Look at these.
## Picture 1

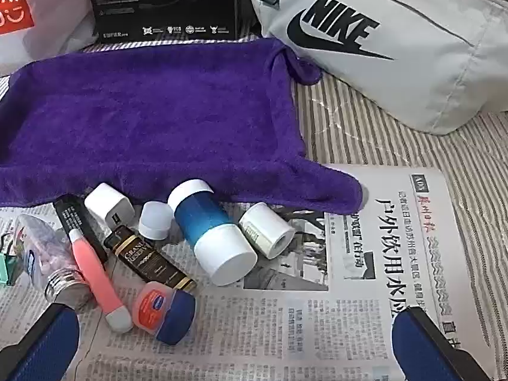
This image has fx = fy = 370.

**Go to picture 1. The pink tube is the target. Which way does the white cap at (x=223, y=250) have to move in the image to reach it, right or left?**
Left

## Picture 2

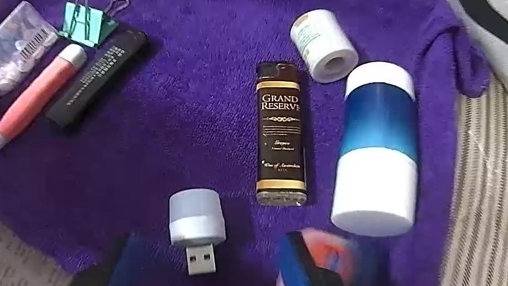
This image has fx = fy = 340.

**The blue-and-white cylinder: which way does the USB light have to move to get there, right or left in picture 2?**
Right

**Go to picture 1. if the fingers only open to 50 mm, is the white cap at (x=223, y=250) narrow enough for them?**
Yes

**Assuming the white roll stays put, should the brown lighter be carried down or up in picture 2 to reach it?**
Up

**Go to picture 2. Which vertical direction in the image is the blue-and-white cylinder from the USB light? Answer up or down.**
Up

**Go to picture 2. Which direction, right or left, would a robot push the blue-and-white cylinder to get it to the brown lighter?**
Left

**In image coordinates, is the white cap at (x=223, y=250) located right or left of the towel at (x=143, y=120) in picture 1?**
Right

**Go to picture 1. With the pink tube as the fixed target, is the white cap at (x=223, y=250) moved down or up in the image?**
Down

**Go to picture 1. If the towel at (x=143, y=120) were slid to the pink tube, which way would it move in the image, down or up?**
Down

